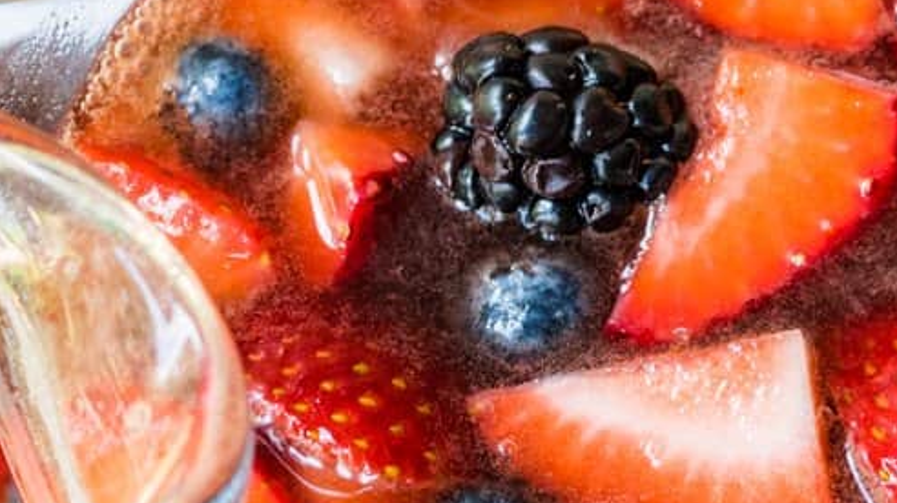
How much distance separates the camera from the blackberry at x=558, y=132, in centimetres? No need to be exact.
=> The blackberry at x=558, y=132 sits about 44 cm away.
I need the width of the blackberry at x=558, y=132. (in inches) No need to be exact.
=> Approximately 1 in.
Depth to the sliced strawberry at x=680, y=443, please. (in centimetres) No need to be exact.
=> 43 cm or so.
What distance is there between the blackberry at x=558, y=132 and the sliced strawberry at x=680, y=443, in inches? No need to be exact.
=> Best guess: 1 in.
